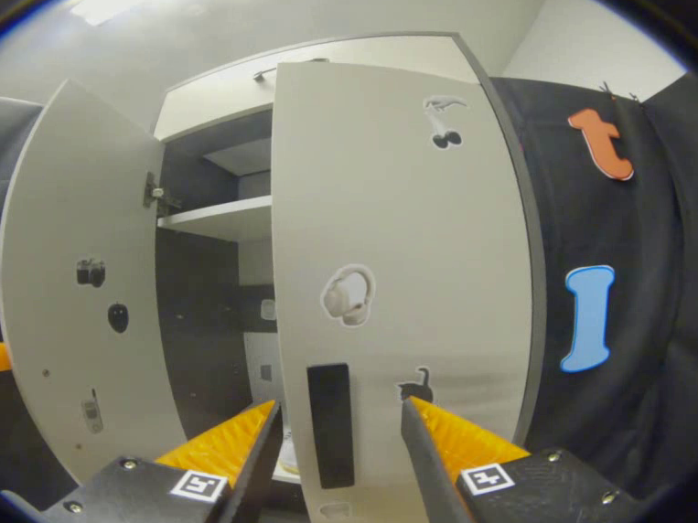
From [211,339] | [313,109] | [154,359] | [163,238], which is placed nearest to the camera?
[313,109]

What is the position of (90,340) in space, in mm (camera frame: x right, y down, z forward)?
(-309, 100, 234)

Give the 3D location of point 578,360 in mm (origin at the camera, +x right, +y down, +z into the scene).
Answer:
(591, 269, 534)

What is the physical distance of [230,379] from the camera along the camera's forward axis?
547 millimetres

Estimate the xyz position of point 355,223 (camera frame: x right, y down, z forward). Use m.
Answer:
(0.006, -0.039, 0.264)

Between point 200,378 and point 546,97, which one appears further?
point 546,97

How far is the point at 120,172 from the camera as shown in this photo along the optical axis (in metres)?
0.297

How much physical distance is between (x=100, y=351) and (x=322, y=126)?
391mm

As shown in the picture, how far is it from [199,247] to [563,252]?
805 millimetres

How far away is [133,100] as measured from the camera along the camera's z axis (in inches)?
14.28

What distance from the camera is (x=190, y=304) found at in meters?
0.466

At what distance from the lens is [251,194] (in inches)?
25.66

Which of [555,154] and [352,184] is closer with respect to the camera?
[352,184]

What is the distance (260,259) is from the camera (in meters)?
0.648

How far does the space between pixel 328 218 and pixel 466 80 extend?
296 mm

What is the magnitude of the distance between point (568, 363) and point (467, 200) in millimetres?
620

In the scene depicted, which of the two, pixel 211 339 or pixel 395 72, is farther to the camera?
pixel 211 339

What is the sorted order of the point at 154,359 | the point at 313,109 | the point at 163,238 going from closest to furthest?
the point at 313,109 < the point at 154,359 < the point at 163,238

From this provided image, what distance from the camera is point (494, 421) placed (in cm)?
26.3

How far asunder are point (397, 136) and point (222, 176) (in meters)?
0.455

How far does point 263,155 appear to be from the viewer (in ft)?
1.769

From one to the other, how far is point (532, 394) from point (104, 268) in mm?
553

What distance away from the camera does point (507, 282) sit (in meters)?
0.274
